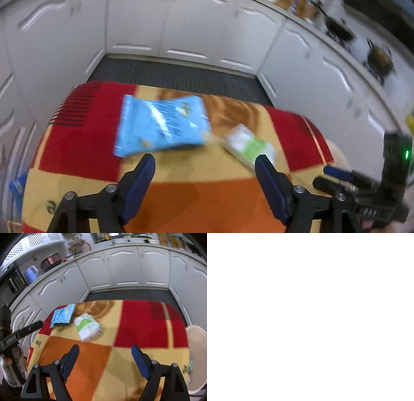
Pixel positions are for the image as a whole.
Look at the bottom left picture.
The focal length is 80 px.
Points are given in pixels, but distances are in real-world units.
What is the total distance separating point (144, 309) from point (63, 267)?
1047 mm

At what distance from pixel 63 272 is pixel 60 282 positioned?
0.153 meters

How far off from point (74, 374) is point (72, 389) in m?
0.041

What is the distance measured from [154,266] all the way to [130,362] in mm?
1211

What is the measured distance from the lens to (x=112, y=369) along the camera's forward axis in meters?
0.136

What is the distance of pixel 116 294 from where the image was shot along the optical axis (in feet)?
3.828

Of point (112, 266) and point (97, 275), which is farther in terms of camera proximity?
point (97, 275)

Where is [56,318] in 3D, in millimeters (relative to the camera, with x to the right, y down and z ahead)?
(-164, -21, 238)

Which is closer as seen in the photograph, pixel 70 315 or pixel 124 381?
pixel 124 381

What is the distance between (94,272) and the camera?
104.2 cm

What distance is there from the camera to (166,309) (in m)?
0.174

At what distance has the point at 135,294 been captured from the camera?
104.2 centimetres

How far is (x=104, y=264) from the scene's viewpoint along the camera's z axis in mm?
885

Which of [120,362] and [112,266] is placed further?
[112,266]

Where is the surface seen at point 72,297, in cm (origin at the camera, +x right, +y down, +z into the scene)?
(-41.8, -36.7, 96.1)

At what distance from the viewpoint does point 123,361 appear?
140 mm

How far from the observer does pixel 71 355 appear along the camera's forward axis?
0.277 feet

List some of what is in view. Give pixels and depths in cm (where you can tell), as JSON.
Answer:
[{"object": "dark ribbed floor", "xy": [129, 295], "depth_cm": 107.4}, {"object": "cream bin", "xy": [196, 357]}, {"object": "light blue snack packet", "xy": [62, 315], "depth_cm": 24.7}]
